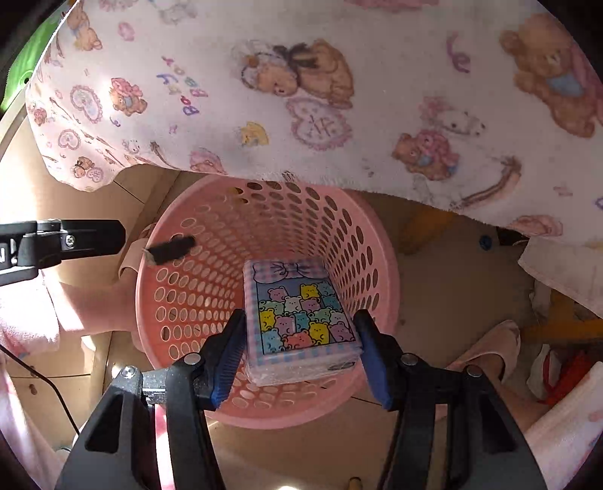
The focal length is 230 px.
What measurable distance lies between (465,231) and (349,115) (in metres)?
0.450

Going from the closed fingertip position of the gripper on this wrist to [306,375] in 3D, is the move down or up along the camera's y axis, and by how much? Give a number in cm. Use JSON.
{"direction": "down", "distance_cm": 2.2}

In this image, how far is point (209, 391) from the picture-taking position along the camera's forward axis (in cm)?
6.4

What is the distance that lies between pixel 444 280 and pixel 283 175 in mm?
380

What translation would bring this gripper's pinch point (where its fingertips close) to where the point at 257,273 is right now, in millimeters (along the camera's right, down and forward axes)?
(-26, -25, 1)

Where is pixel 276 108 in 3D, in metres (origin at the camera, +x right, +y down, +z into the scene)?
(-0.009, -0.052, 0.071)

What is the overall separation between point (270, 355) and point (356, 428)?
14.61 inches

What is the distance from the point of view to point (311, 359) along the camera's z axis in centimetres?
9.3

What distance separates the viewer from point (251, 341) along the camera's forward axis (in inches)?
3.83

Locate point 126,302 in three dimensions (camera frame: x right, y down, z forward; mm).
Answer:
(-308, 85, 317)

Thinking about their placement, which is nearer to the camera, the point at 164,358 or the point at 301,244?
the point at 164,358

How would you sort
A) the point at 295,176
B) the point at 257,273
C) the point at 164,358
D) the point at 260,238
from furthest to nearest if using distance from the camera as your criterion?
1. the point at 260,238
2. the point at 164,358
3. the point at 257,273
4. the point at 295,176

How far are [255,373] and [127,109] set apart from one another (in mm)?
154

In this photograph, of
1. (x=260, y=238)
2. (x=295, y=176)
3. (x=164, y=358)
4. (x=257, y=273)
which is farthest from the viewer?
(x=260, y=238)

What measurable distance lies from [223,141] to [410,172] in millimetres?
85

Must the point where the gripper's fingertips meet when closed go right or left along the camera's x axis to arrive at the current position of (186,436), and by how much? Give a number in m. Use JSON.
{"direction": "left", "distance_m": 0.032}

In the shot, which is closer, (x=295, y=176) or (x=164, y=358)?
(x=295, y=176)

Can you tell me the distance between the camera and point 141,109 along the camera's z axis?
0.082 metres

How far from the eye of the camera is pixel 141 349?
36.8cm

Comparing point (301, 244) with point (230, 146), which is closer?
point (230, 146)

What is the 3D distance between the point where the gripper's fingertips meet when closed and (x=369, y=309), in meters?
0.102

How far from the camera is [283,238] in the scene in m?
0.361

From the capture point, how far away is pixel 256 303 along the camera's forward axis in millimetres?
114

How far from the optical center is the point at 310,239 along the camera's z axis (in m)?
0.329

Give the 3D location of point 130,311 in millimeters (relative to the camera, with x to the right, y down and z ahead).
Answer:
(-304, 103, 320)

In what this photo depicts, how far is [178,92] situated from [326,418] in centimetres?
45.8

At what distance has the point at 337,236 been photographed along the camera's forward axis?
266 millimetres
